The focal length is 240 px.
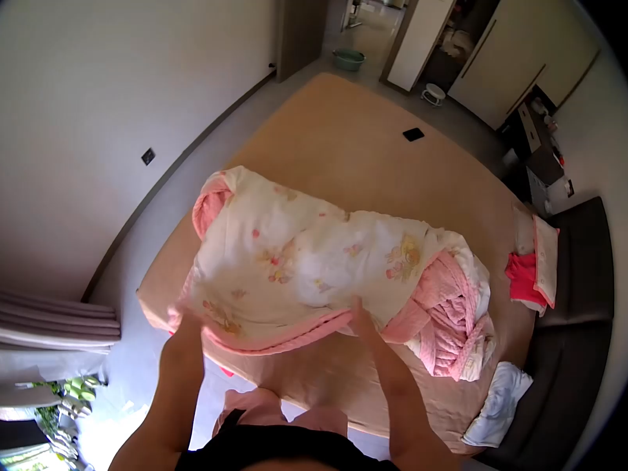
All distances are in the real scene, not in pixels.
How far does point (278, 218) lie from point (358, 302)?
1.323 ft

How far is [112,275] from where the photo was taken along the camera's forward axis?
1.192 m

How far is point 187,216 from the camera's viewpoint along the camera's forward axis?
2.965 ft

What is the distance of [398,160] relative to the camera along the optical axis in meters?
1.170

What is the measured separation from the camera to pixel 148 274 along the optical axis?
0.839 m

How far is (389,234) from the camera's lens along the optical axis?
90.9 centimetres

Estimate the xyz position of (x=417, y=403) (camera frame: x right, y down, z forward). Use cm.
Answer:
(21.6, 32.9, 36.2)

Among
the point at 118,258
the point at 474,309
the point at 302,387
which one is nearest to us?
the point at 302,387

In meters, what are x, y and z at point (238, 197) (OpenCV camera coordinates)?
(-0.263, -0.132, 0.813)

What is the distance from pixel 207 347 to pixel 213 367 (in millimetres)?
567

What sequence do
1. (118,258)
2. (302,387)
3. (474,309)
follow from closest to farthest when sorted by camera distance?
(302,387) < (474,309) < (118,258)

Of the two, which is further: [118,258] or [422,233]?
[118,258]

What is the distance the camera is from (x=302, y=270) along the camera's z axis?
2.764 feet

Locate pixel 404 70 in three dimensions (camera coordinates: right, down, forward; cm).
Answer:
(98.3, -167.6, 193.4)

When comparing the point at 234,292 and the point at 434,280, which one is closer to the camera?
the point at 234,292

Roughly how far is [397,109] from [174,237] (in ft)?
5.243

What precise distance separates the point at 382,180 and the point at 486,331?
908mm

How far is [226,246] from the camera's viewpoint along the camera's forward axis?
79.3cm

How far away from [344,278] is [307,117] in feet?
2.711

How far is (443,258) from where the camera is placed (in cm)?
95.5

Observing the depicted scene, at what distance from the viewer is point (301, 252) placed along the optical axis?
0.861 meters

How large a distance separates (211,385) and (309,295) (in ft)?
3.121
